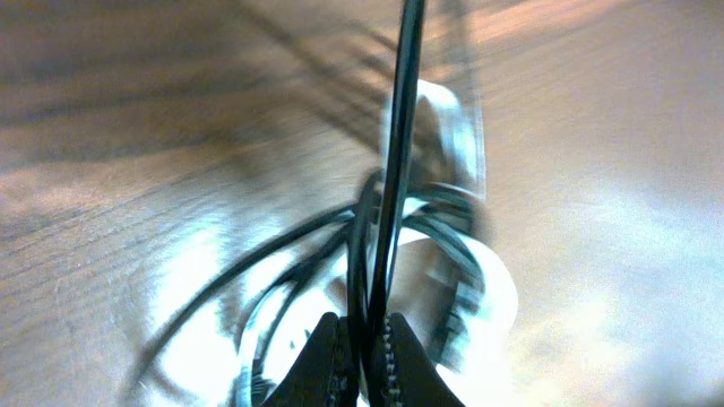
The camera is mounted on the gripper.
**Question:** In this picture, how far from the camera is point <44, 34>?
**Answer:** 4.6 inches

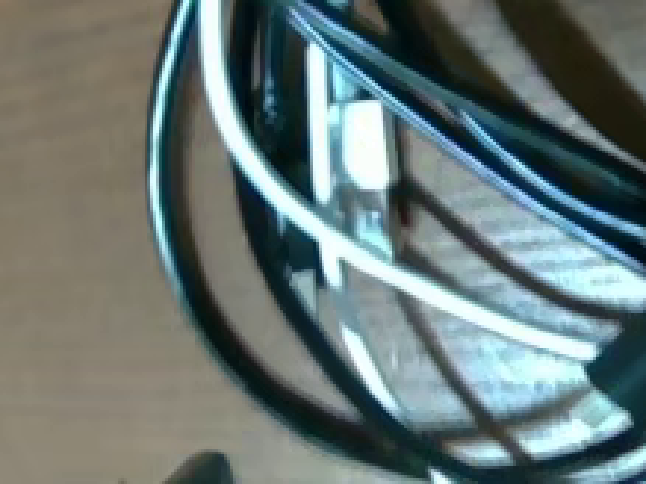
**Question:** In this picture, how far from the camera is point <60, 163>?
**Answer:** 7.7 inches

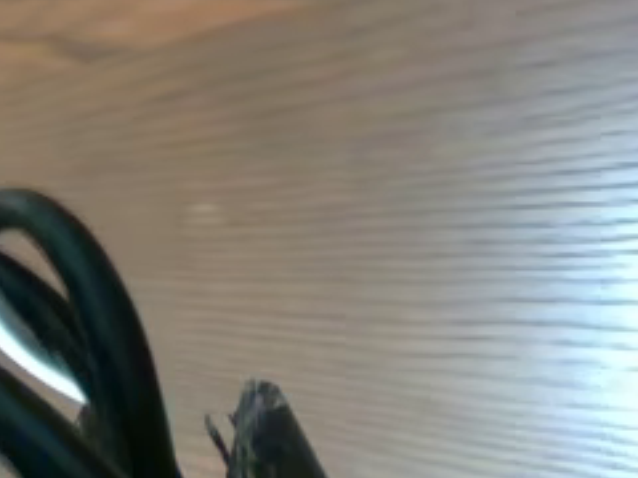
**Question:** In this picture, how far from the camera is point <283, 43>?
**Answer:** 8.9 inches

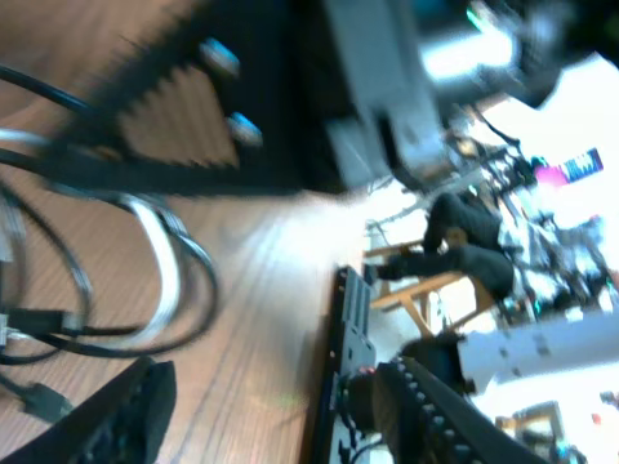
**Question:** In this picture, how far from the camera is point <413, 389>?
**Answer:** 3.3 inches

